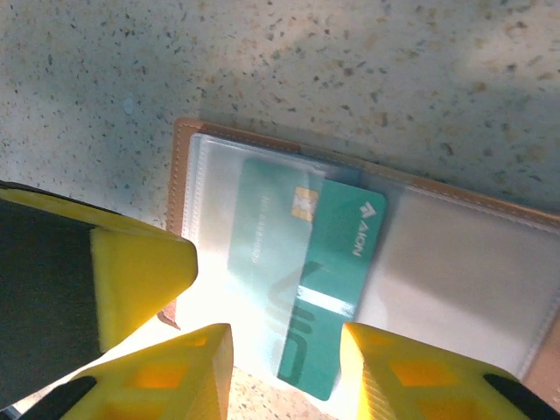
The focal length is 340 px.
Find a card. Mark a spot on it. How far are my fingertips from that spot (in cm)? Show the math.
Where the fingertips would meet: at (286, 340), depth ≈ 9.3 cm
Card: at (328, 280), depth ≈ 12.1 cm
Ahead = object depth − fingertip depth = 12.1 − 9.3 = 2.8 cm
Right of the fingertips ≈ 1.5 cm
Down from the fingertips ≈ -1.1 cm
Distance = √(ahead² + right² + down²) = √(2.8² + 1.5² + (-1.1)²) = 3.4 cm
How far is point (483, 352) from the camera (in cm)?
10.4
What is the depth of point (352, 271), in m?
0.117
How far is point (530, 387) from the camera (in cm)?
10.0
